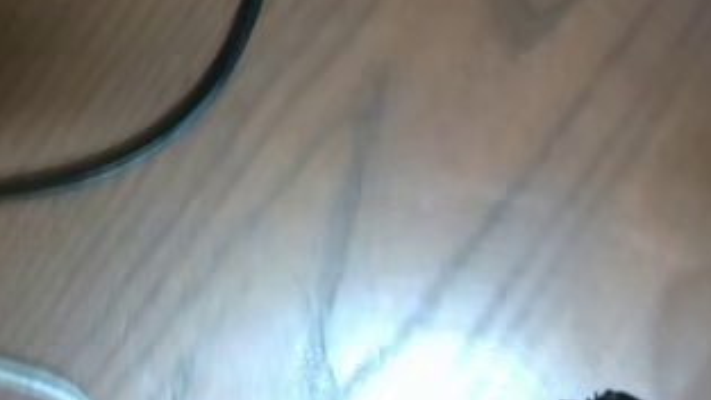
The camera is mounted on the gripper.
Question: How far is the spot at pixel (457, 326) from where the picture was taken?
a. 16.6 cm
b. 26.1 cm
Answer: b.

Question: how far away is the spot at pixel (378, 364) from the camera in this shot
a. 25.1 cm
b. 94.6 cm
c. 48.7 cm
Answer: a.

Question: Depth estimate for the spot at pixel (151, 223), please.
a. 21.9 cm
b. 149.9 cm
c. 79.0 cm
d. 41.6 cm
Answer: a.

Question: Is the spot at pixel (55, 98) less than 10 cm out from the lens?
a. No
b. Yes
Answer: a.

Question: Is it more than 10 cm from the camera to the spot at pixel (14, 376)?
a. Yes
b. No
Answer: a.

